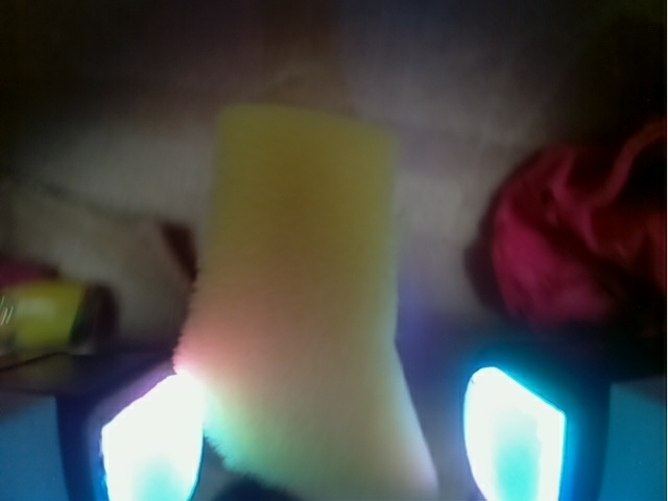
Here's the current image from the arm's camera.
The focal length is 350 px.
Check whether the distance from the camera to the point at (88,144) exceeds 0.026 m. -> Yes
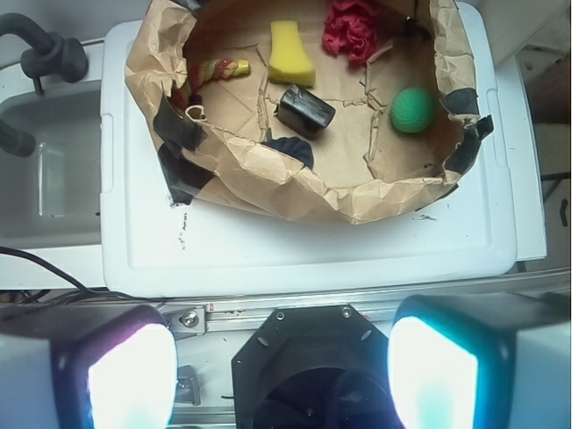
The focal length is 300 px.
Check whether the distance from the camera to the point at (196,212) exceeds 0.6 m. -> No
